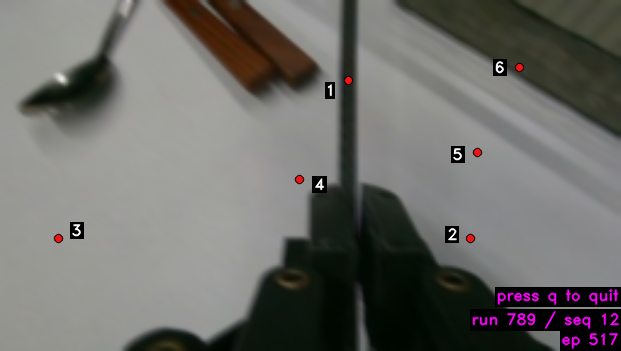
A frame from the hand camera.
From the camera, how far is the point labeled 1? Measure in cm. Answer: 12.3 centimeters
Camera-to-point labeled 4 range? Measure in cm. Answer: 16.6 centimeters
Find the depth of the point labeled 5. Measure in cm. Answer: 16.3 centimeters
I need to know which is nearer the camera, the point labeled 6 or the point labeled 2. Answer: the point labeled 2
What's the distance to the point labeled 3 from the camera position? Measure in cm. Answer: 16.6 centimeters
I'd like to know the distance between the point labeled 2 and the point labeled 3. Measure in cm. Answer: 17.0 centimeters
